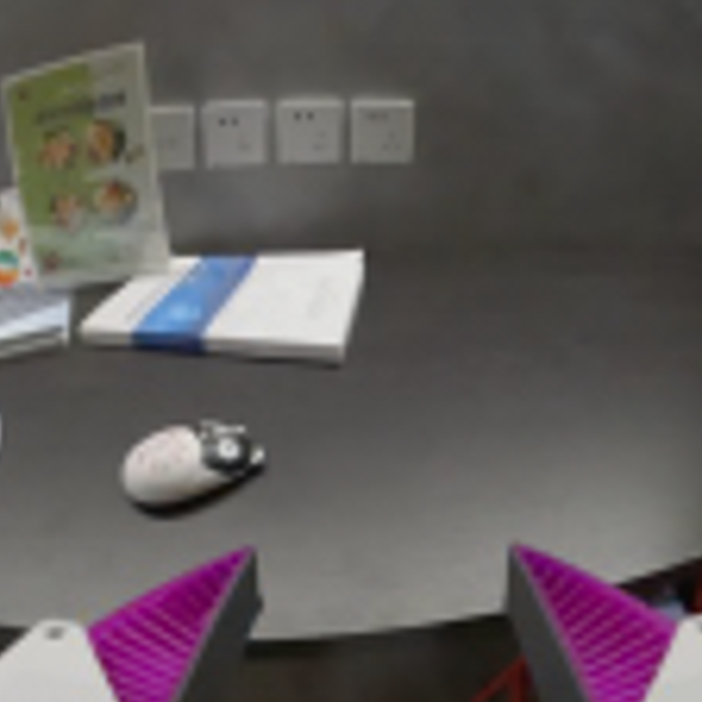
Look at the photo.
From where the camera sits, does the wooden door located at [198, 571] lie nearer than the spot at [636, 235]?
Not found

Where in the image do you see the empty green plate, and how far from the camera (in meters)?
Not in this picture

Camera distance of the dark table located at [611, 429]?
0.438 meters

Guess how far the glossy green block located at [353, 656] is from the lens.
Not found

